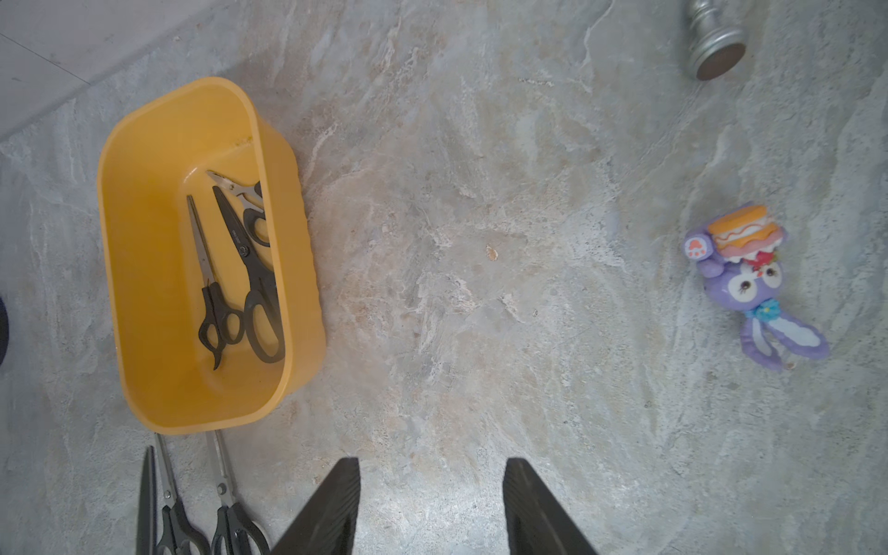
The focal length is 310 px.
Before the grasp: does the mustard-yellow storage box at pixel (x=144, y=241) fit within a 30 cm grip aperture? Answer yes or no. yes
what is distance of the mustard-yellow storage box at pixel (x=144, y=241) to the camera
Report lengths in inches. The mustard-yellow storage box at pixel (x=144, y=241) sits about 11.4 in away.
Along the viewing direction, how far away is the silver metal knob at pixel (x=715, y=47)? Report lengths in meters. The depth is 0.191 m.
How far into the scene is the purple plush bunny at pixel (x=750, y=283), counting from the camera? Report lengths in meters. Estimated at 0.183 m.
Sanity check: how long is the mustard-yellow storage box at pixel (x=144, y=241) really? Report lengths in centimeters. 24.9 cm.
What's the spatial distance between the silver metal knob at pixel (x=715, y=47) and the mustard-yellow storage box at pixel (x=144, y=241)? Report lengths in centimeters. 46.2 cm or so.
